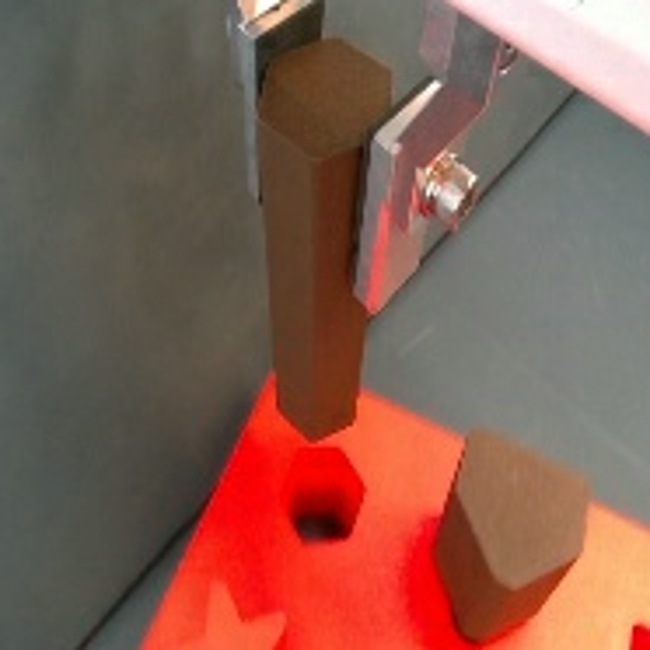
Point [172, 497] — depth (m)?
0.262
Point [152, 152] — depth (m)?
0.258
Point [288, 529] — depth (m)?
0.222
Point [389, 588] — depth (m)?
0.211
